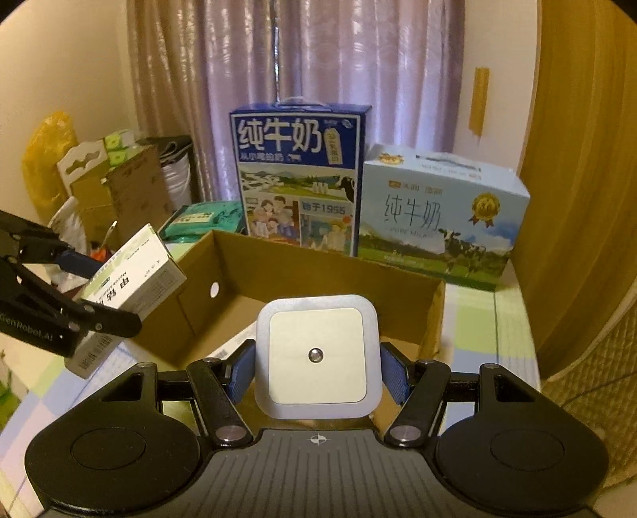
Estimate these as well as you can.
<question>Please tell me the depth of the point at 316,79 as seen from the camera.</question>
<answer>1095 mm</answer>
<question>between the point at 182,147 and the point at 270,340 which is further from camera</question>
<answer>The point at 182,147</answer>
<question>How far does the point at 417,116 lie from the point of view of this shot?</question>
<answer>1144 mm</answer>
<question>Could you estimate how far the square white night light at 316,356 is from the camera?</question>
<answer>118 mm</answer>
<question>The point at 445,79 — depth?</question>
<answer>989 mm</answer>
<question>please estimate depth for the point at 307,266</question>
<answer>400 mm</answer>
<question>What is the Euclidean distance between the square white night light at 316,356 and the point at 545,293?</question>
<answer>737 mm</answer>
